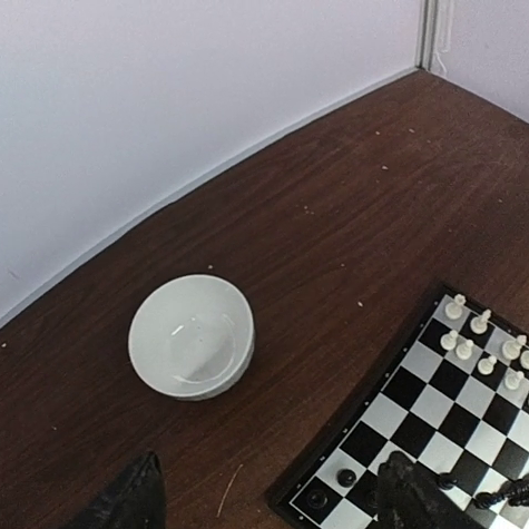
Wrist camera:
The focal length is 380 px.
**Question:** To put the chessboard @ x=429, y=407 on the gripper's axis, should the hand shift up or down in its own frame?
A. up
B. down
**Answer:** B

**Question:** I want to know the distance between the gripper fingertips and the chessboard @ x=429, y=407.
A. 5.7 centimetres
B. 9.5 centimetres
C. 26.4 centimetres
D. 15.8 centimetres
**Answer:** C

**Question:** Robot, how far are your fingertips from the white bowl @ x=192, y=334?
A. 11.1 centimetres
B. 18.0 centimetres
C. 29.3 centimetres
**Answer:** C

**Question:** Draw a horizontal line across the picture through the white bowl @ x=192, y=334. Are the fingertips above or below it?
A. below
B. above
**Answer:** A

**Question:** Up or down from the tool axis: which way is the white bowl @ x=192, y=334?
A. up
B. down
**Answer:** B

